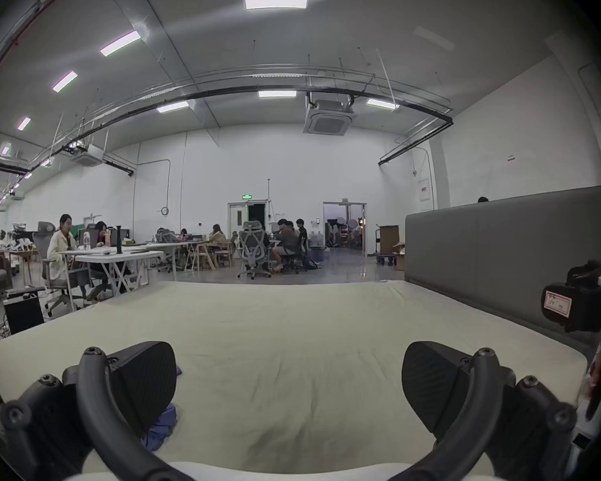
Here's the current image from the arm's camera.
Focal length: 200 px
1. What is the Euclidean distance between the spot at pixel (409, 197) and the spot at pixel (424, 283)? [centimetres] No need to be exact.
788 centimetres
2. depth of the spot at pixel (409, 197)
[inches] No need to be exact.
305 inches
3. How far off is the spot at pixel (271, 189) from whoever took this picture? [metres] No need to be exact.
7.17 metres
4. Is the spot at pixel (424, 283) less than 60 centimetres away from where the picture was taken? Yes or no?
no
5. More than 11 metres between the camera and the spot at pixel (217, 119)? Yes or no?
no
